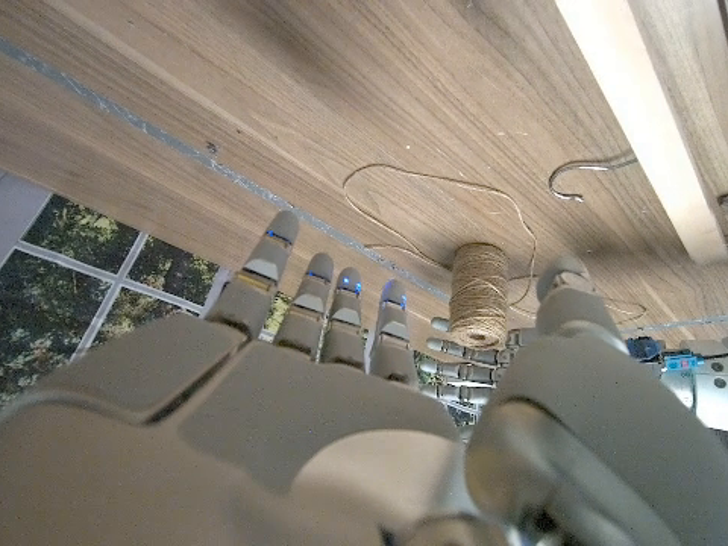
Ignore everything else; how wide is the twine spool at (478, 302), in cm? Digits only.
6.0
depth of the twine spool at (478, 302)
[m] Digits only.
0.378
